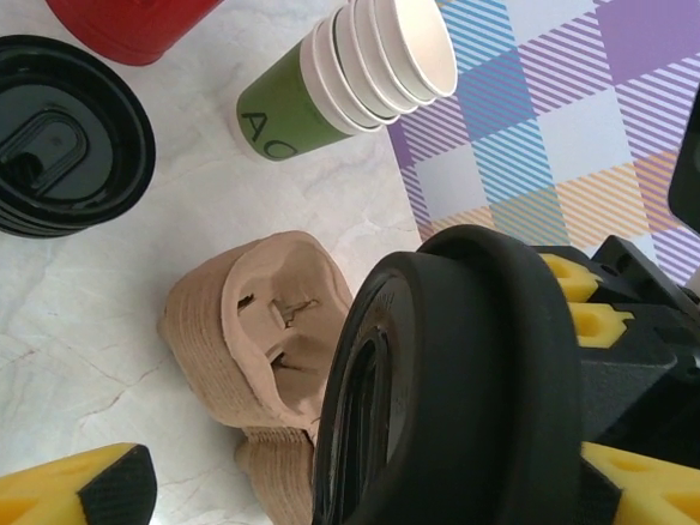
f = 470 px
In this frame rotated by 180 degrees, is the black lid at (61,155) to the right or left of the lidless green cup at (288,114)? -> right
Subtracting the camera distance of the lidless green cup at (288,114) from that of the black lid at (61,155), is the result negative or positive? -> negative
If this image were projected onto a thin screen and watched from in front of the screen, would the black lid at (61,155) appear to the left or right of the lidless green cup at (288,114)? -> left
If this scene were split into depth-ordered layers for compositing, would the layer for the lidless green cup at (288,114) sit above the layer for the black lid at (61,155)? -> no
